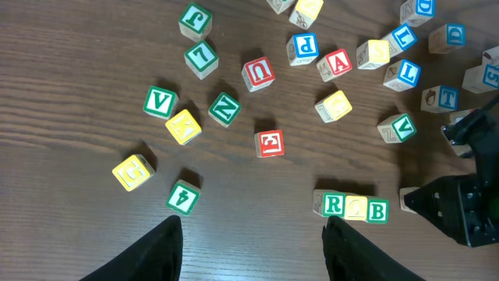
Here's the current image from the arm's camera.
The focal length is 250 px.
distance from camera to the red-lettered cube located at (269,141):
30.5 cm
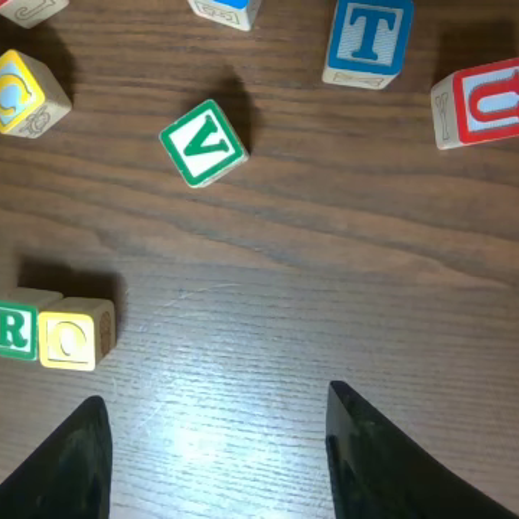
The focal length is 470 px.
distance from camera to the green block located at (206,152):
21.1 cm
